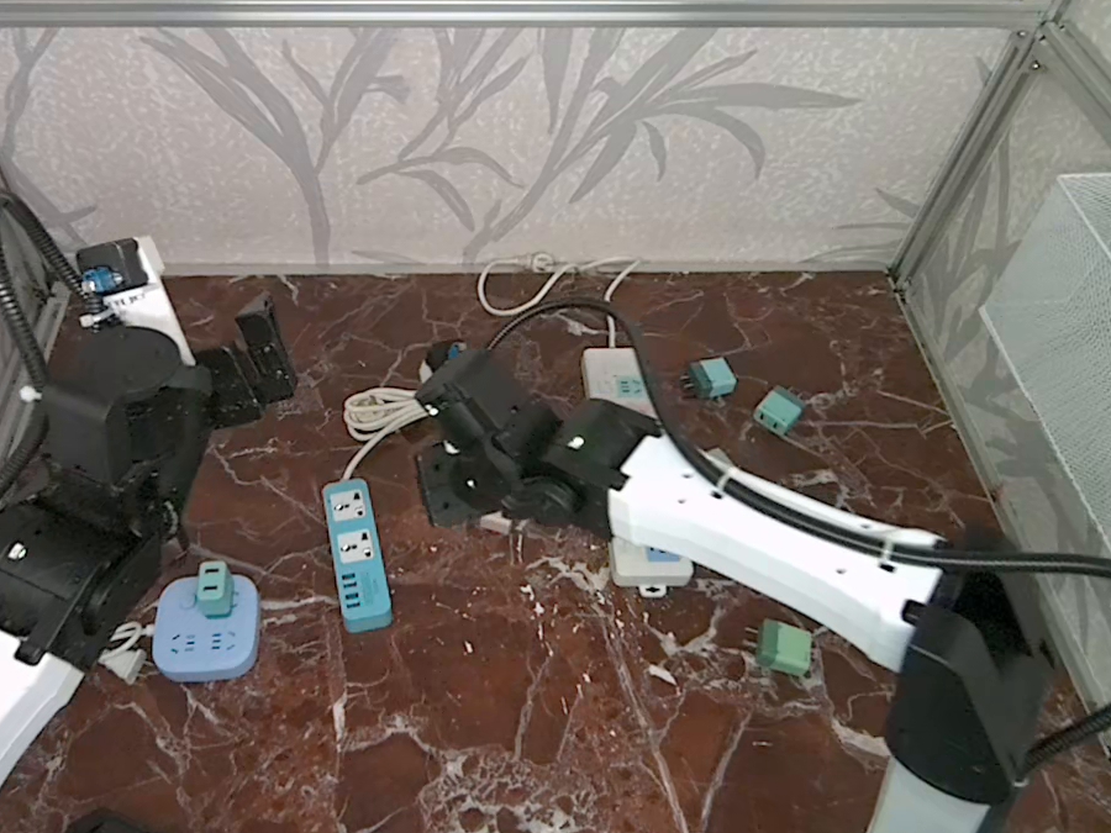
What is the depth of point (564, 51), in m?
1.044
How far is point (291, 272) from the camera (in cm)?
126.4
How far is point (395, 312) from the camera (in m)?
1.213
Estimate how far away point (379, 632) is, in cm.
92.4
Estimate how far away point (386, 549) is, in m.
0.984
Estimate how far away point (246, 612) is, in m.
0.911
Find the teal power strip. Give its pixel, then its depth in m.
(367, 607), 0.911 m
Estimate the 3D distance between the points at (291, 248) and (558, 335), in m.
0.391
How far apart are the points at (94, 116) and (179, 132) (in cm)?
10.0
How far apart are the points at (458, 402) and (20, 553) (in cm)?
29.3
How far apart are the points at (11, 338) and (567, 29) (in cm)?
76.3
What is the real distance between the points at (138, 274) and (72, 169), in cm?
67.1
